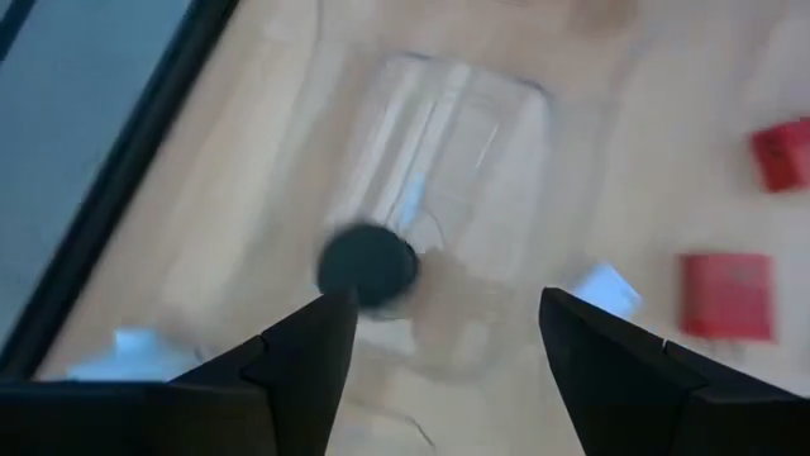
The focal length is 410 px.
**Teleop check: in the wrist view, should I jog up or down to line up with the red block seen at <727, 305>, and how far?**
0.076 m down.

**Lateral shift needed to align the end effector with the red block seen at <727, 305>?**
0.190 m right.

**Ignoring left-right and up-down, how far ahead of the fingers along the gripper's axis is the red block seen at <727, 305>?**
0.129 m.

